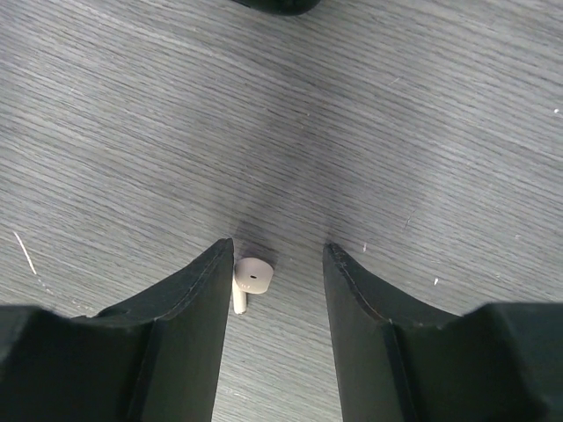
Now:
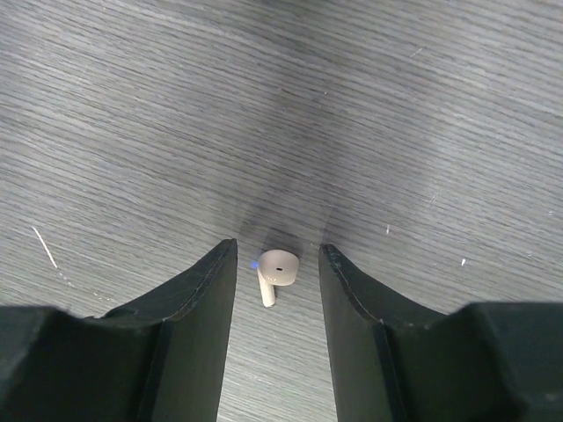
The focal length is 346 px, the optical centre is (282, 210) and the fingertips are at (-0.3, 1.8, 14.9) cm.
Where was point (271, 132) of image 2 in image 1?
[255, 149]
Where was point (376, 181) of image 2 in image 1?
[354, 200]
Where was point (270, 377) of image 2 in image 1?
[246, 391]
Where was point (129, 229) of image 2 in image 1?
[112, 238]
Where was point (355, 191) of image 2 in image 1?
[335, 209]
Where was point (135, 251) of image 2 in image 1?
[117, 259]
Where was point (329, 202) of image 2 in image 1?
[309, 219]
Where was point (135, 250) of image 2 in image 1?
[116, 258]
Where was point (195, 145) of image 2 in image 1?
[182, 158]
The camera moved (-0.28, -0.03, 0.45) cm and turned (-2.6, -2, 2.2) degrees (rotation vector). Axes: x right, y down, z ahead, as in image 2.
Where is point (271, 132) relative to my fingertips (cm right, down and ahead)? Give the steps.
Same point in image 1: (255, 149)
Lens distortion: small
Corrected for the turn = (255, 149) rotated by (2.6, 2, -2.2) degrees = (264, 134)
Shift in x = 264 − 271 = -7 px, too small to triangulate
Depth ≈ 13.6 cm
Right of the camera = (x − centre x) × depth ÷ focal length = (271 − 282) × 13.6 ÷ 346 = -0.4 cm
Down from the camera = (y − centre y) × depth ÷ focal length = (132 − 210) × 13.6 ÷ 346 = -3.1 cm
From the fingertips = (right, down, depth) − fingertips = (-0.4, -3.1, 13.6) − (-0.3, 1.8, 14.9) = (-0.1, -4.9, -1.3) cm
Between the fingers? no
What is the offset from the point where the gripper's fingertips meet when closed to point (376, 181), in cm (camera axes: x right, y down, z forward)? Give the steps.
Same point in image 1: (354, 200)
Lens distortion: small
Corrected for the turn = (354, 200) rotated by (2.6, 2, -2.2) degrees = (366, 181)
Shift in x = 366 − 376 = -10 px
Pixels from centre = 366 − 282 = 84 px
Depth = (focal length × move right − pixels from centre × move ahead) ÷ shift = (346 × (-0.28) − 84 × 0.45) ÷ (-10) = (-96.88 − 37.8) ÷ (-10) = -134.68 ÷ (-10) = 13.5 cm
Right of the camera = (x − centre x) × depth ÷ focal length = (376 − 282) × 13.5 ÷ 346 = 3.7 cm
Down from the camera = (y − centre y) × depth ÷ focal length = (181 − 210) × 13.5 ÷ 346 = -1.1 cm
From the fingertips = (right, down, depth) − fingertips = (3.7, -1.1, 13.5) − (-0.3, 1.8, 14.9) = (4.0, -2.9, -1.4) cm
Between the fingers? no
